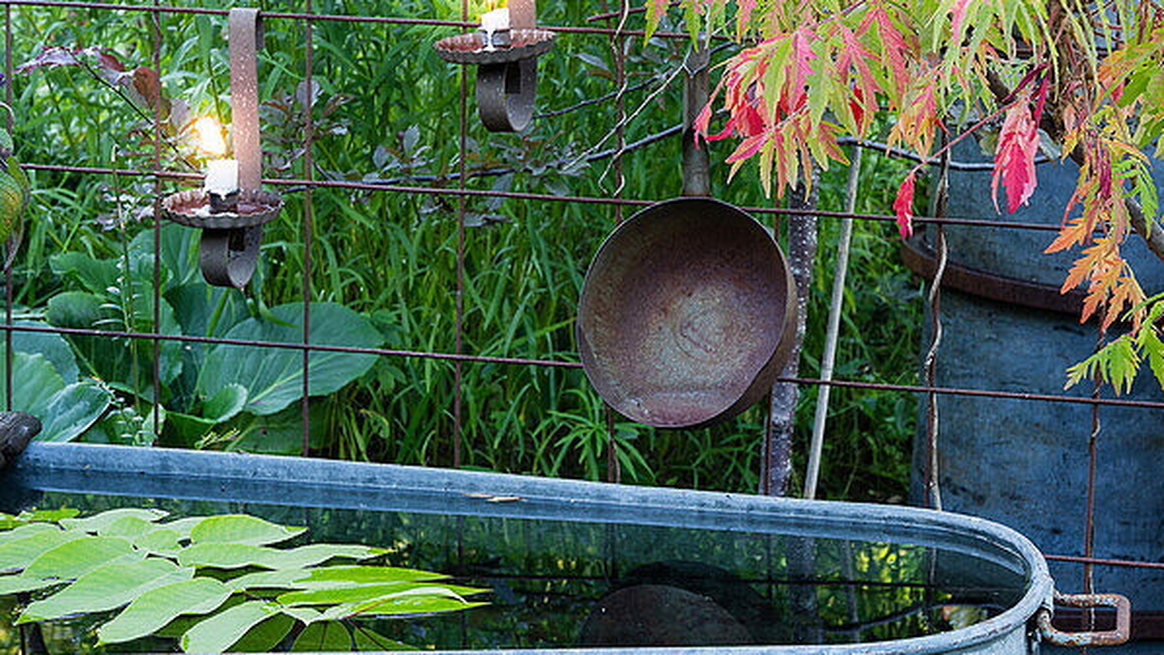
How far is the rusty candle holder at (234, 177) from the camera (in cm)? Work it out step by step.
Edges: (256, 10), (241, 289)
Physical span ≈ 34.9 cm
Span in pixels = sqrt((256 - 241)^2 + (289 - 10)^2) = 279 px
Focal length ≈ 1880 px
Distance = focal length * physical span / span in pixels = 1880 * 34.9 / 279 = 235.2 cm
